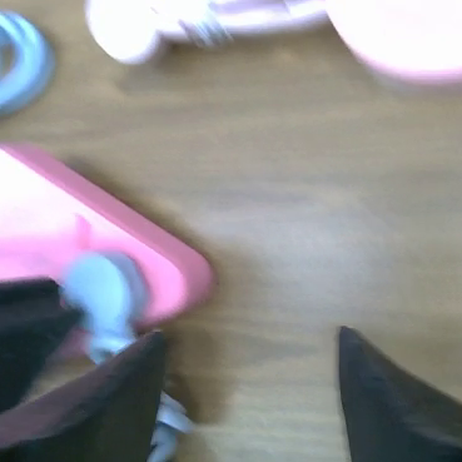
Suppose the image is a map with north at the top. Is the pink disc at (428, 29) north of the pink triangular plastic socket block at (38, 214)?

Yes.

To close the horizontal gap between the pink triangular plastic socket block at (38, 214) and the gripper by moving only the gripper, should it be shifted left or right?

Left.

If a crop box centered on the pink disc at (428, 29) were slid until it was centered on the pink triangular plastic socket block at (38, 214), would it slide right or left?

Left.

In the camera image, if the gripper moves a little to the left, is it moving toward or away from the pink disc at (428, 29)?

Away from.

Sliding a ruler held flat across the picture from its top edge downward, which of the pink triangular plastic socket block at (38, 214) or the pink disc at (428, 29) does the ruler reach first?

The pink disc.

